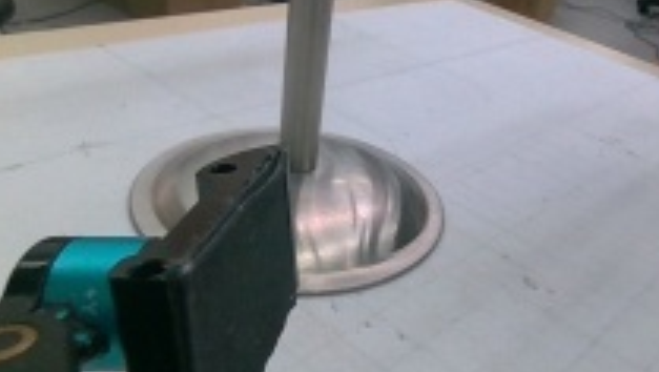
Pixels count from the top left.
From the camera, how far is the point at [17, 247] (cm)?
30.3 centimeters
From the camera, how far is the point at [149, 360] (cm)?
7.4 centimeters
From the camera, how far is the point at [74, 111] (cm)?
41.1 centimeters
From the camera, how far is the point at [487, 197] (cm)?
37.1 centimeters
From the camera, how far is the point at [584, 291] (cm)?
30.5 centimeters
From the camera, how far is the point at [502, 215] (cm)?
35.5 centimeters
